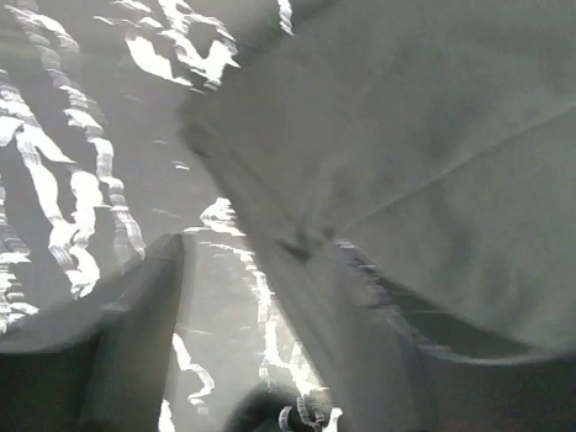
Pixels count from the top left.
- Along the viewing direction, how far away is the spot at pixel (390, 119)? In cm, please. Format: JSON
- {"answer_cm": 25.4}
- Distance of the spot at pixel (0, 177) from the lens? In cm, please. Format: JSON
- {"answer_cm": 29.4}
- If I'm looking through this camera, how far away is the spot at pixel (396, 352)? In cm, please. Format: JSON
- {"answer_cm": 7.4}
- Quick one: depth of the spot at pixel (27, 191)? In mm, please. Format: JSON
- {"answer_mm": 294}
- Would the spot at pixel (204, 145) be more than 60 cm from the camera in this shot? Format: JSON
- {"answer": false}
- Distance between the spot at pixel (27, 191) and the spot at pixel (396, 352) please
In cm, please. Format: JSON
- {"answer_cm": 28.6}
